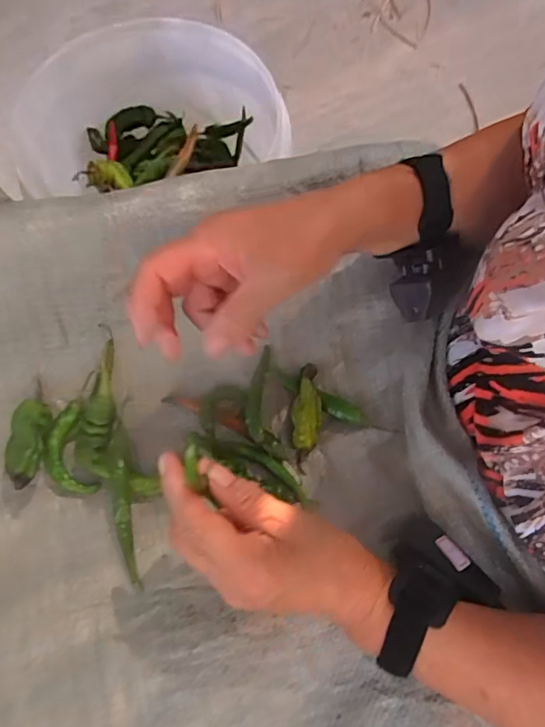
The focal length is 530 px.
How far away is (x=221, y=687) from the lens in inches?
13.13

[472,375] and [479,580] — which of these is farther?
[472,375]

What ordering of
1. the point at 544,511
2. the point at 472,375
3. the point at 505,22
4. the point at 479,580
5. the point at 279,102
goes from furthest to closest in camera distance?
1. the point at 505,22
2. the point at 279,102
3. the point at 472,375
4. the point at 479,580
5. the point at 544,511

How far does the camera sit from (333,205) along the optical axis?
0.327m

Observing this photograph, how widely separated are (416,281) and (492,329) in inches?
2.89

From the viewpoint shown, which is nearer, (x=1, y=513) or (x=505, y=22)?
(x=1, y=513)

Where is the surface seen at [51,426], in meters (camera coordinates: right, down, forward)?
(-0.164, 0.049, 0.407)

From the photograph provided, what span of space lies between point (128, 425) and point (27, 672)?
0.594 ft

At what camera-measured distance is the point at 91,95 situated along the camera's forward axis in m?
0.600

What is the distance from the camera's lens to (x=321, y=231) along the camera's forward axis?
321 mm

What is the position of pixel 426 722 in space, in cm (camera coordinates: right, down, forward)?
(9.8, 22.7, 31.1)

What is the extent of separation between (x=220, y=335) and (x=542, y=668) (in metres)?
0.261

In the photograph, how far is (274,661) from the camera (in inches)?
13.45

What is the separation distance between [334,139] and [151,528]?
3.219 ft

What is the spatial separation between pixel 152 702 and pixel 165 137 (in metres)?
0.601

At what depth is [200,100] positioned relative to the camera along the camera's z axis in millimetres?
653

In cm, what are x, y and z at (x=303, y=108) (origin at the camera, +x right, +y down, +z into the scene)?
(6.8, -52.1, 116.3)

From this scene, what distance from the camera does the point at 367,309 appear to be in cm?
43.5

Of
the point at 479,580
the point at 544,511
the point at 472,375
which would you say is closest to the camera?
the point at 544,511

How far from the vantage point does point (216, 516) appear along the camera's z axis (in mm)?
279

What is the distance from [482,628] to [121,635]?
233 mm

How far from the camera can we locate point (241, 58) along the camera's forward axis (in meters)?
0.580

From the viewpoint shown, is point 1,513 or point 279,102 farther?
point 279,102
